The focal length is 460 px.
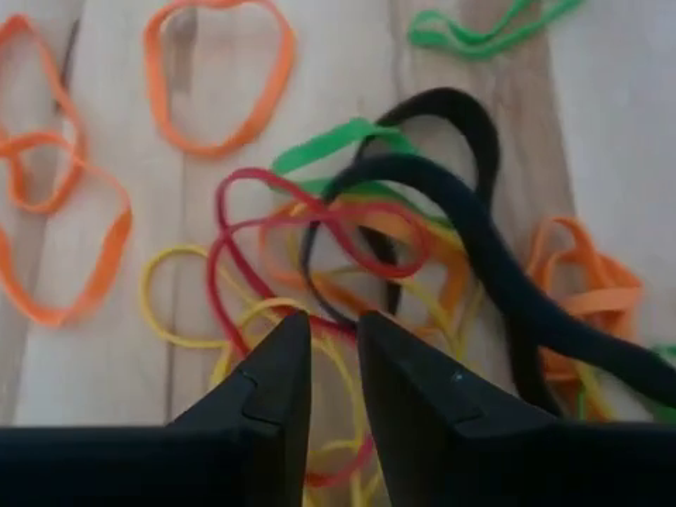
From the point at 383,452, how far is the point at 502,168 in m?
0.111

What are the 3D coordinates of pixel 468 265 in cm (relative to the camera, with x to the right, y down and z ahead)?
(4.0, 0.4, 14.5)

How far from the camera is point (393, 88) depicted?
0.168 m

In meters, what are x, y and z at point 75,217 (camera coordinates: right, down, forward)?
(-0.087, -0.012, 0.143)

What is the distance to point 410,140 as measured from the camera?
0.163 metres

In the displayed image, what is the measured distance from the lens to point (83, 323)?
0.441 feet

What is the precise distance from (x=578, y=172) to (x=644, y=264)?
37 millimetres

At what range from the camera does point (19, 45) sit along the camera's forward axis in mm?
158

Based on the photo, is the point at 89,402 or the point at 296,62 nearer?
the point at 89,402

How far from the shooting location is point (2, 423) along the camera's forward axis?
12.4 cm

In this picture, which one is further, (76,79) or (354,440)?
(76,79)

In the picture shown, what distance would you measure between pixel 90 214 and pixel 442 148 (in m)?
0.122

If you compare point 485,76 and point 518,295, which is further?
point 485,76

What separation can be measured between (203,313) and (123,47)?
10.5cm

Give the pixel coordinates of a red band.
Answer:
(327, 220)

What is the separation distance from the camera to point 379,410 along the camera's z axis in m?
0.093

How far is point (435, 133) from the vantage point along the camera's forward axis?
0.540ft

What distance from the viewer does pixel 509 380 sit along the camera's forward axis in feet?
0.471
